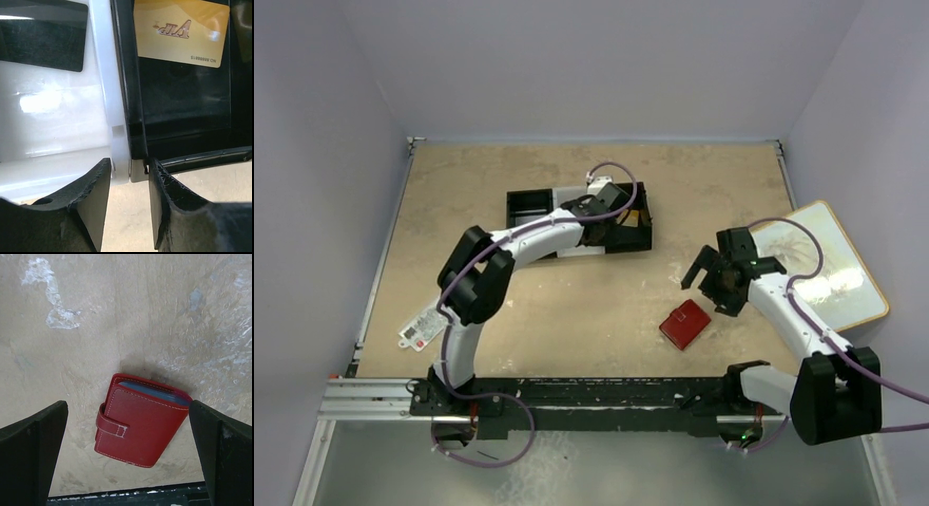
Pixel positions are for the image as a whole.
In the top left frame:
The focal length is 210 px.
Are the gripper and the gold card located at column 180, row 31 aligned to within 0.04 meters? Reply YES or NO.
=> NO
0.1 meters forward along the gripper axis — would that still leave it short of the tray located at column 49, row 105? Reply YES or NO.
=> NO
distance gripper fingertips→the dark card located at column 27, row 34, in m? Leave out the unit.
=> 0.139
